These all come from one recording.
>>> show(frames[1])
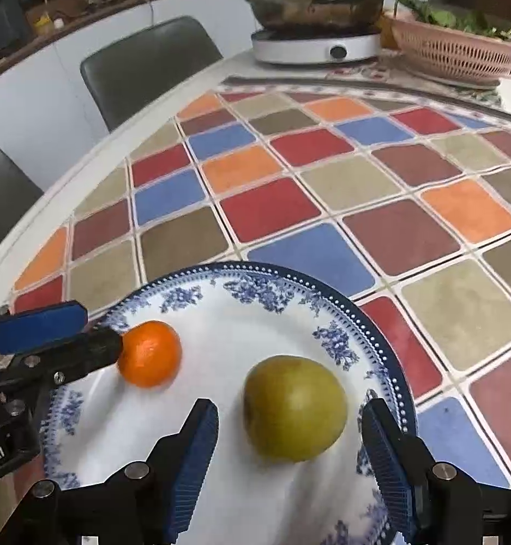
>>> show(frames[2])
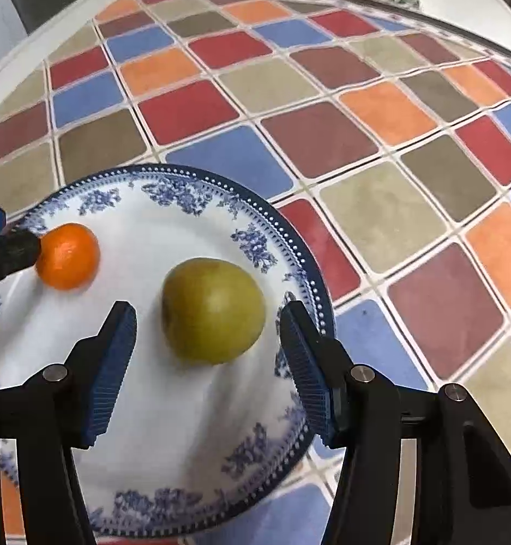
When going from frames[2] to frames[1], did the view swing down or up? up
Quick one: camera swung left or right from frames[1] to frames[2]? right
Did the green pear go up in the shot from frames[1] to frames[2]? yes
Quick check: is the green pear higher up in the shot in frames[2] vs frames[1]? yes
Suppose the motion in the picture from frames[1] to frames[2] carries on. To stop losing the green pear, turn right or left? left
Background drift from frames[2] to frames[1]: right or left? right
